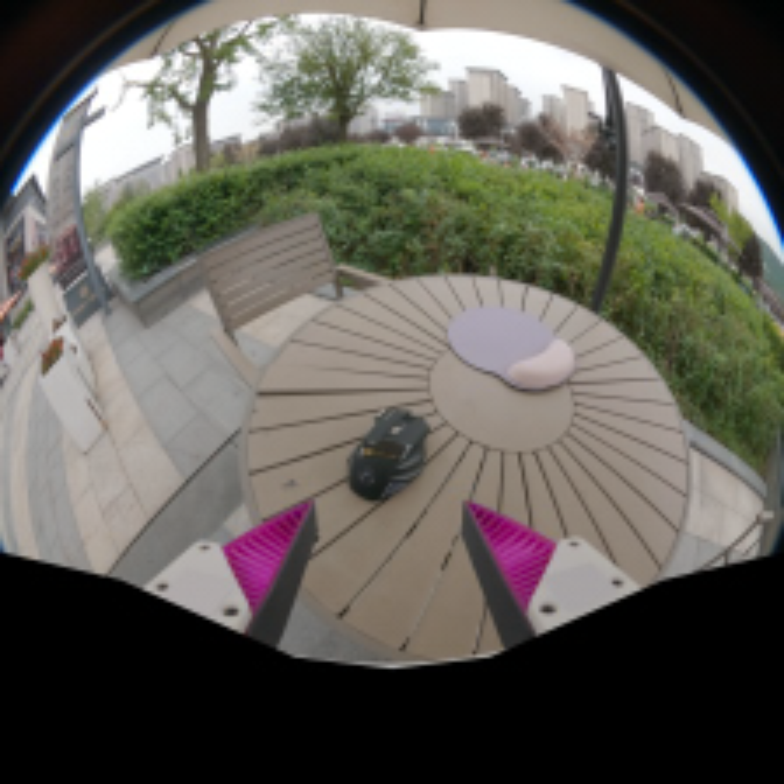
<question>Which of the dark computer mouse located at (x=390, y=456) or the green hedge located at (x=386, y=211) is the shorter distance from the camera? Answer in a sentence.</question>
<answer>Comparing the dark computer mouse located at (x=390, y=456) and the green hedge located at (x=386, y=211), the smaller distance from the camera belongs to the dark computer mouse.</answer>
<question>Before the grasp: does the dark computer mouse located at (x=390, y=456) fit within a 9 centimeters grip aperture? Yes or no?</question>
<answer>Yes.</answer>
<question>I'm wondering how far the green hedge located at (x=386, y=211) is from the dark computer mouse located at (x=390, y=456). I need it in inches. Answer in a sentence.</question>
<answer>The green hedge located at (x=386, y=211) lies at a distance from the dark computer mouse located at (x=390, y=456) of about 90.0 inches.</answer>
